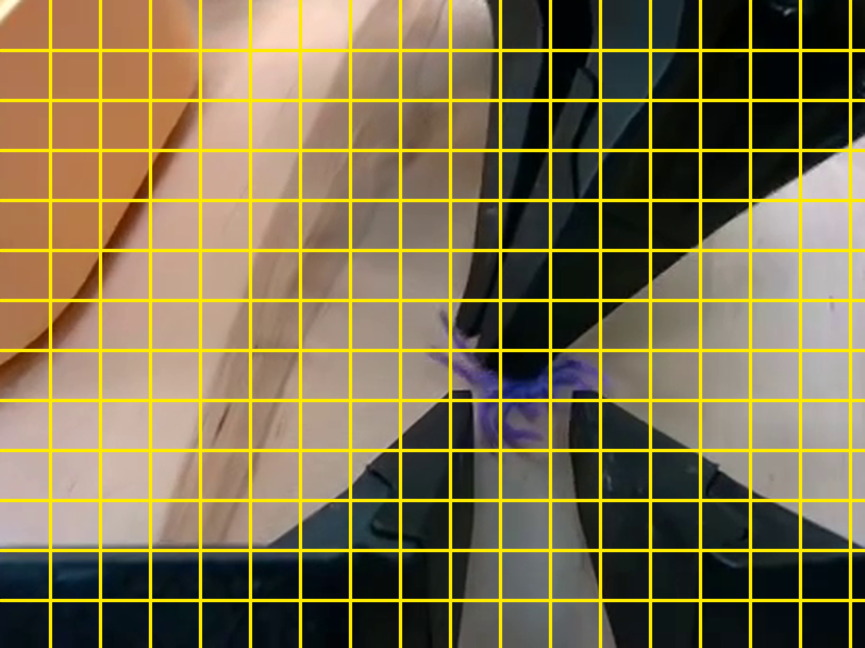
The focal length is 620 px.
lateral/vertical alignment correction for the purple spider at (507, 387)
left 3 mm and up 3 mm
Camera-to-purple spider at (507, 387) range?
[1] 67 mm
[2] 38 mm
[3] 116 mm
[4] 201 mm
[3] 116 mm
